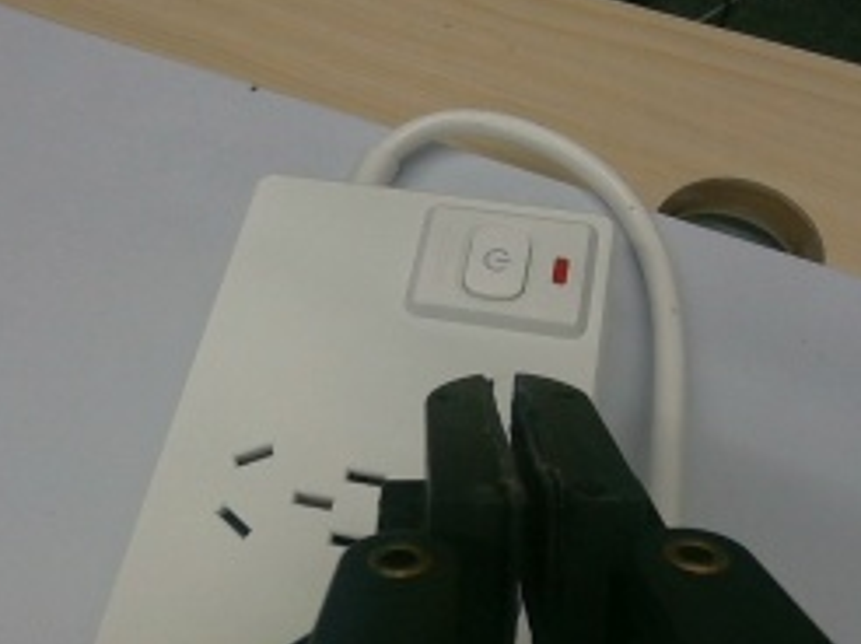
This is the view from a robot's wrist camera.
the square power button near <502, 271> camera depth (cm): 16.4
max dimension of the square power button near <502, 271> (cm): 3.7
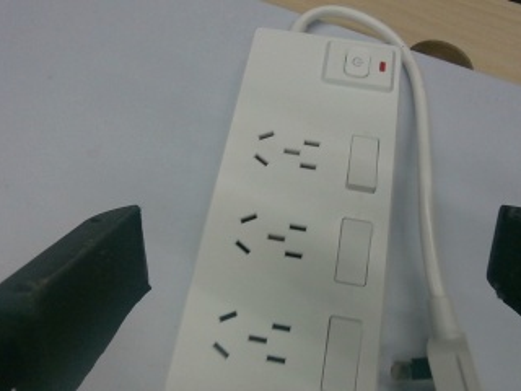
the square power button near <359, 64> camera depth (cm): 19.2
